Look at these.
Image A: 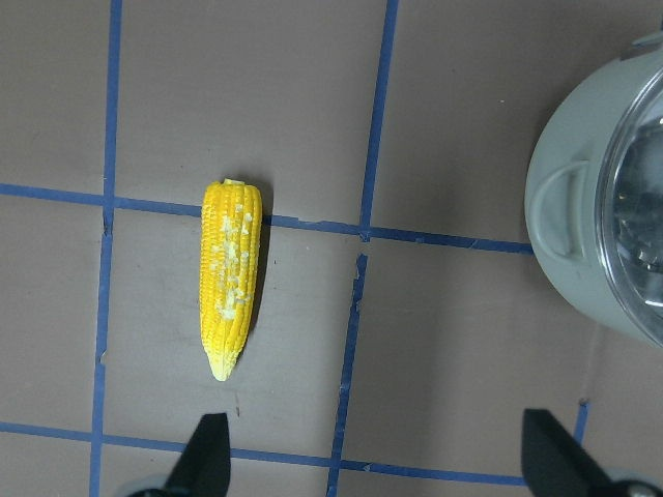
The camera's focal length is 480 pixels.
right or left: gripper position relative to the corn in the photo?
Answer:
right
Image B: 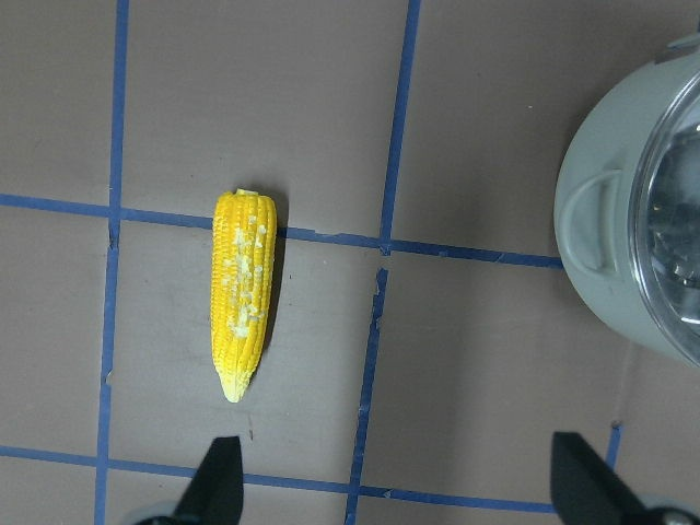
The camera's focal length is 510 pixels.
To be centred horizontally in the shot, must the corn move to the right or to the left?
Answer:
right
